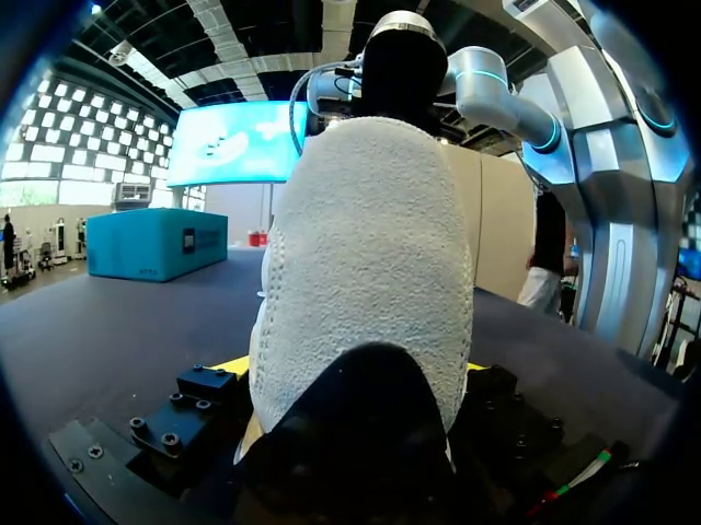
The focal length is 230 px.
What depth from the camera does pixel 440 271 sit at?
6.6 cm

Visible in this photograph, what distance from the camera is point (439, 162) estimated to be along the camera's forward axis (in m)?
0.072

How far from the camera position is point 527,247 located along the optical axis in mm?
2186

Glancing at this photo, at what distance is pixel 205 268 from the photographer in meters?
0.498

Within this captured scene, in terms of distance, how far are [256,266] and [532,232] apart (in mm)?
2969

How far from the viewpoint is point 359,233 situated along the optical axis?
66 mm

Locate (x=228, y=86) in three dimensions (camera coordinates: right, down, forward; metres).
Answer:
(-2.507, -3.776, 3.224)

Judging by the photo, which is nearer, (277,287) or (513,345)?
(277,287)

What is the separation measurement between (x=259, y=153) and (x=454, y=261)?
1642 mm

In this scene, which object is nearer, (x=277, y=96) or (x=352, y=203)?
(x=352, y=203)

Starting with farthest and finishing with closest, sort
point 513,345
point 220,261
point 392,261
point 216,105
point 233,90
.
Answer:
point 233,90, point 216,105, point 220,261, point 513,345, point 392,261

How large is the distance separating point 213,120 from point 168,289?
62.52 inches

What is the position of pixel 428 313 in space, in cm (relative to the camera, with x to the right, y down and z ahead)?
(2.3, 1.3, 6.4)

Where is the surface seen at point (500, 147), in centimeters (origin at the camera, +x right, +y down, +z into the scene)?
(327.7, -261.7, 372.4)

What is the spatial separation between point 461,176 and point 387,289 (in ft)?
8.446

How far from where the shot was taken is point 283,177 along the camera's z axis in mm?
1430

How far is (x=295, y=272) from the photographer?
2.61 inches

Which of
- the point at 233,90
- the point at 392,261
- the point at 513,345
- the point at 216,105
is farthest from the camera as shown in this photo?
the point at 233,90

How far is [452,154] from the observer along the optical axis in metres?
2.094

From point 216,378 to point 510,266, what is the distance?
2.931 meters

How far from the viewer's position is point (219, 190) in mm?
2270

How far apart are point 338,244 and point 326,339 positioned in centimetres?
2.7

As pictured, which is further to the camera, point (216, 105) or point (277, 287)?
point (216, 105)
